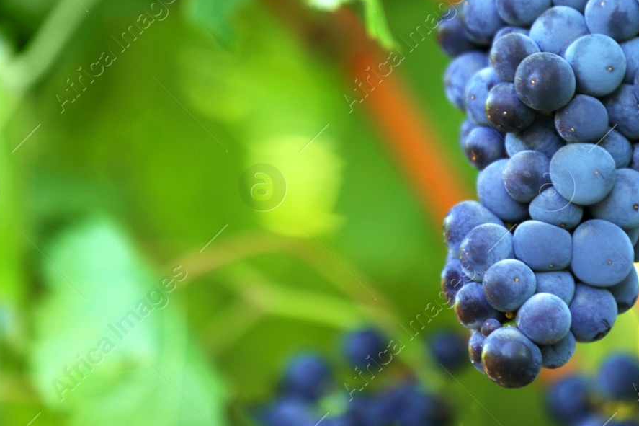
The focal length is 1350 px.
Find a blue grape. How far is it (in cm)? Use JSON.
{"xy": [583, 172], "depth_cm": 27.8}
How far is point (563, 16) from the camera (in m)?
0.294
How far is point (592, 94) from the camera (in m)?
0.288
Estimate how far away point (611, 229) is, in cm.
28.1
